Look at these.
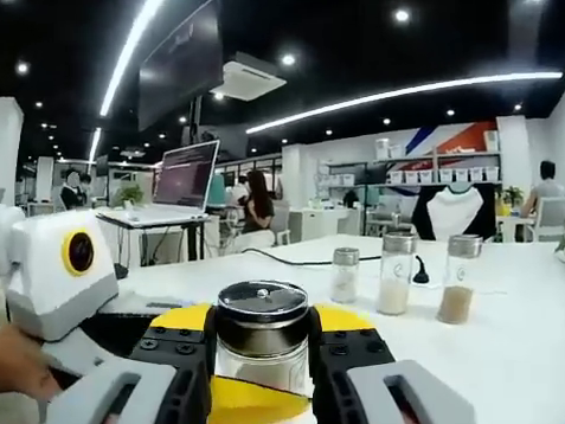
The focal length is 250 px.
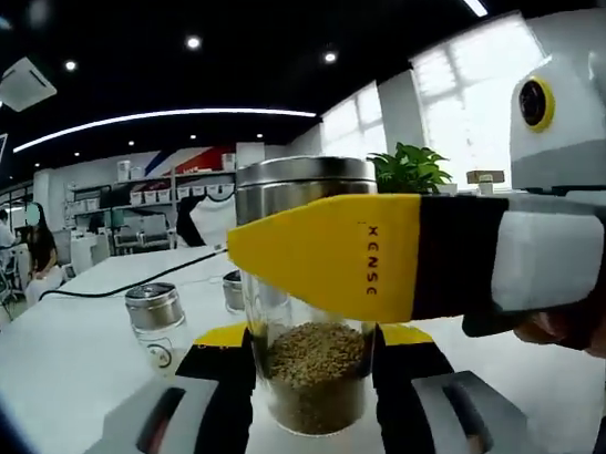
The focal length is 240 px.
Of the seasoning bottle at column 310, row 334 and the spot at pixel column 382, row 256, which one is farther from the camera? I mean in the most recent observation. The seasoning bottle at column 310, row 334.
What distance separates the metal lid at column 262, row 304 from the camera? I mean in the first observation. 4.2 inches.
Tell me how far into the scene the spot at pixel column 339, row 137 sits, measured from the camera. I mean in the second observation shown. 147.9 inches.
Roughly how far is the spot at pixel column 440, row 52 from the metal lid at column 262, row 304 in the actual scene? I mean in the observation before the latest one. 150.6 inches.
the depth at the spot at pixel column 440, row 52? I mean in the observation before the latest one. 93.8 inches.
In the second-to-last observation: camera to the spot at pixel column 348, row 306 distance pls 15.1 inches.
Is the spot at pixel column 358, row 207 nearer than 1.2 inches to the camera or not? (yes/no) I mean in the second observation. No.
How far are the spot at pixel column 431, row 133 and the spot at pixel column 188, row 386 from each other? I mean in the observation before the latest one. 223.4 inches.
